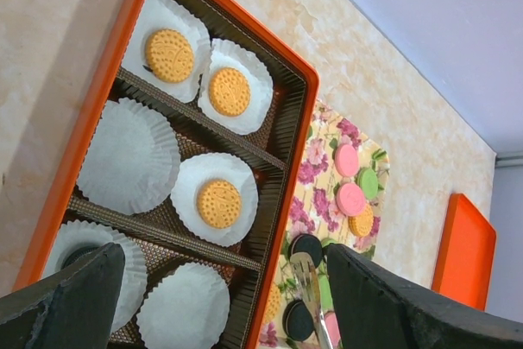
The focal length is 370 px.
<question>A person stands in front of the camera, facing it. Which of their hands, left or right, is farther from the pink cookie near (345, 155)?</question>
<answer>Right</answer>
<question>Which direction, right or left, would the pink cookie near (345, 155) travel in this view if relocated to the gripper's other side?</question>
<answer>Left</answer>
